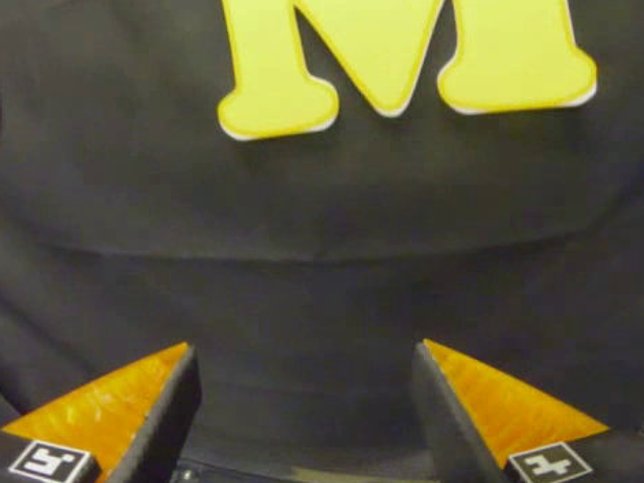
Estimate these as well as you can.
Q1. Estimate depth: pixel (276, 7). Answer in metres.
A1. 0.340

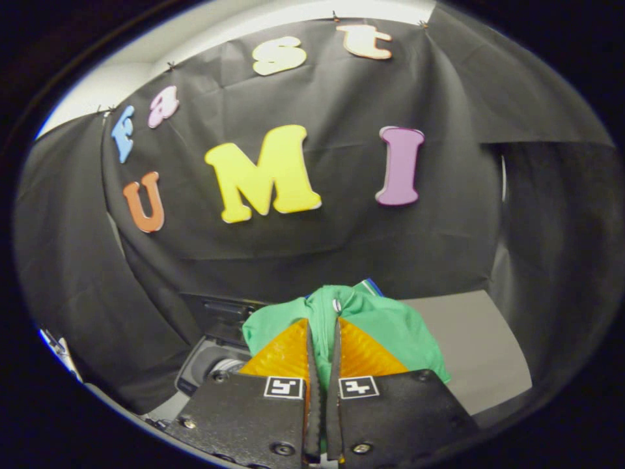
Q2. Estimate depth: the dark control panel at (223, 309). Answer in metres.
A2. 0.489

